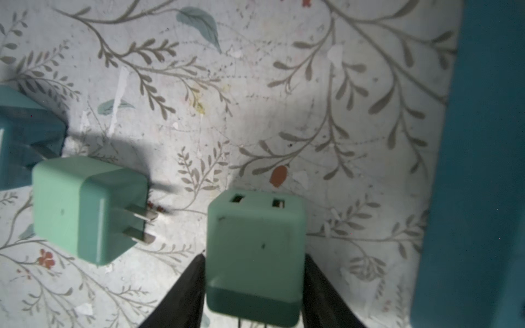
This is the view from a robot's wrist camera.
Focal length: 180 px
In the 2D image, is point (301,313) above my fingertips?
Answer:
no
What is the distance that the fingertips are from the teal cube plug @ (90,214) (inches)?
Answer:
3.1
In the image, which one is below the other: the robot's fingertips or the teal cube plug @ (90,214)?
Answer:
the robot's fingertips
